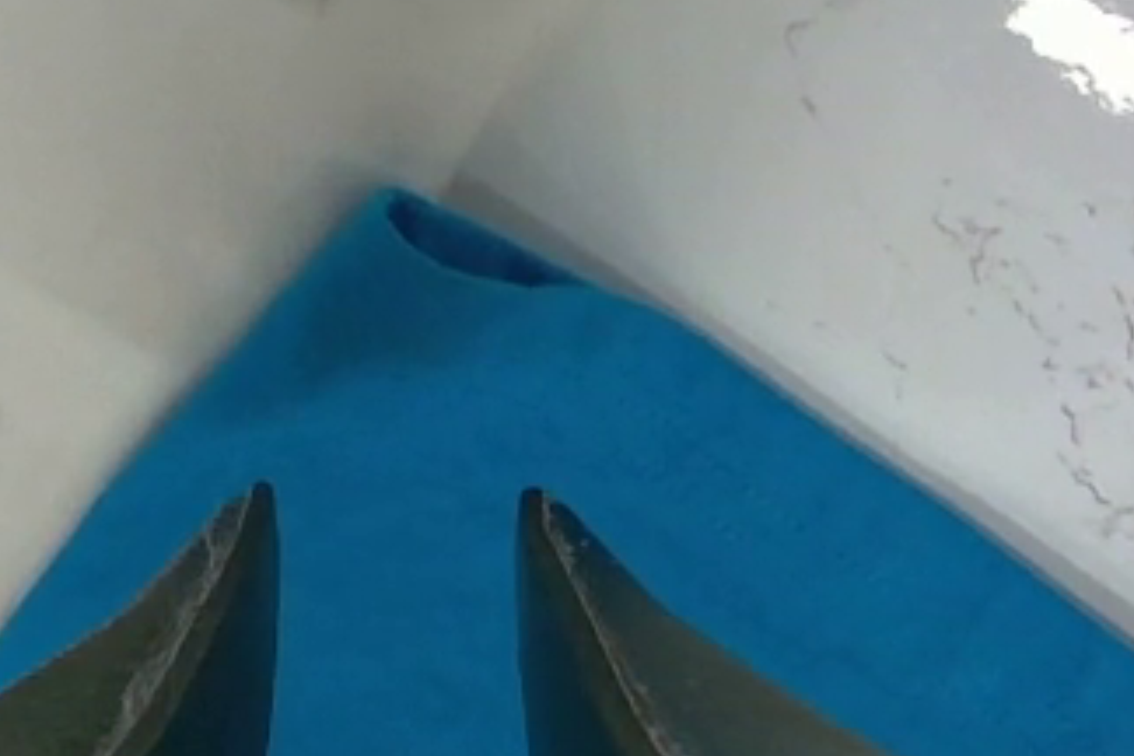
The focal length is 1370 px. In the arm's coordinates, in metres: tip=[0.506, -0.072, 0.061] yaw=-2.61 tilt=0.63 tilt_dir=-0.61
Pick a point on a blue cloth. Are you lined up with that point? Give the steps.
Blue cloth: at (435, 372)
Where the gripper would land if lowered straight down: (477, 413)
Offset right in the picture ≈ -0.006 m
Offset up in the picture ≈ 0.006 m
Picture right, in the arm's axes = (cos(yaw), sin(yaw)) = (cos(-2.61), sin(-2.61)) = (-0.862, -0.507)
Picture up, in the arm's axes = (-sin(yaw), cos(yaw)) = (0.507, -0.862)
Move = offset right * picture right + offset up * picture up = -0.006 * (-0.862, -0.507) + 0.006 * (0.507, -0.862) = (0.008, -0.002) m
Goal = tip + move = (0.506, -0.072) + (0.008, -0.002) = (0.514, -0.074) m
Distance to move = sqrt(0.008^2 + (-0.002)^2) = 0.008 m
Lined up (within 0.02 m)? 0.008 < 0.02, so yes
